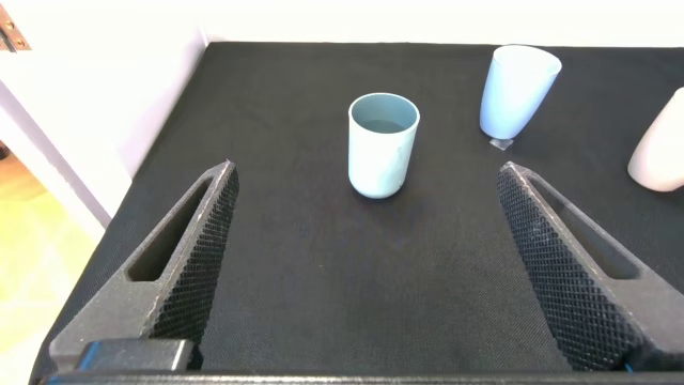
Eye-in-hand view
The estimate for the length of the pale blue cup at (x=526, y=67) is 117 millimeters.
Side to side, the width of the pale blue cup at (x=526, y=67) is about 67 millimeters.
Along the camera's viewing axis, the pale blue cup at (x=526, y=67) is 435 millimeters out.
